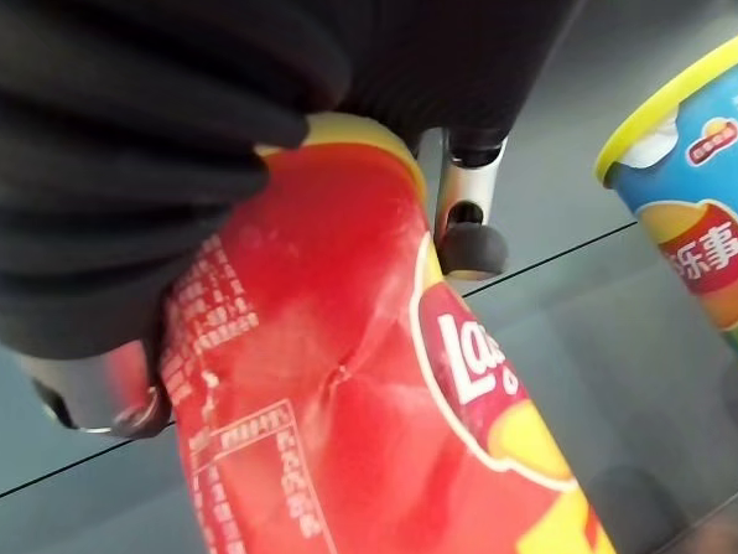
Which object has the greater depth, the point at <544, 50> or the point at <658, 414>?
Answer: the point at <658, 414>
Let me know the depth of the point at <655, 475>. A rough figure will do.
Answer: roughly 0.28m
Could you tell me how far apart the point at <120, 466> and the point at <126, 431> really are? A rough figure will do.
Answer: roughly 0.20m
